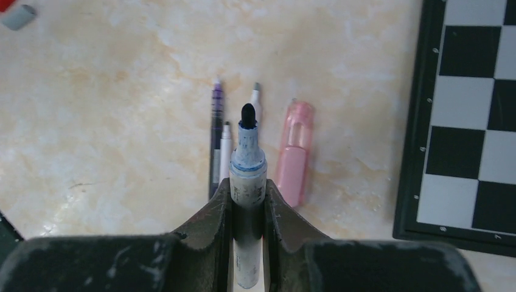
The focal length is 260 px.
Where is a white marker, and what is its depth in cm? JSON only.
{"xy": [247, 166], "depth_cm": 9.8}
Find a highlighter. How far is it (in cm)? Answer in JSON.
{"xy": [298, 128], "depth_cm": 22.3}
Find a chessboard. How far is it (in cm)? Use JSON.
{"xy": [456, 205], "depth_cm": 18.8}
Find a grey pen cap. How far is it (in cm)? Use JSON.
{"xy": [20, 15], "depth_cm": 26.3}
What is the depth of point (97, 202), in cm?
26.5
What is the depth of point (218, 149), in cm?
23.2
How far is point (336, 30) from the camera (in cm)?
21.7
